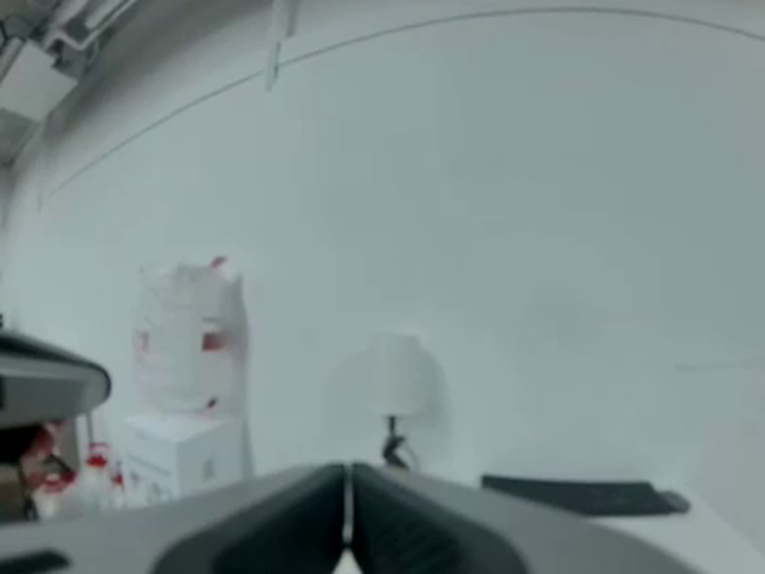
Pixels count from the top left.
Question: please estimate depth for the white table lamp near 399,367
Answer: 26.9 in

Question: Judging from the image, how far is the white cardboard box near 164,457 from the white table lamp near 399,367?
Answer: 27.2 in

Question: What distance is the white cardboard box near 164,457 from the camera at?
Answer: 30.1 in

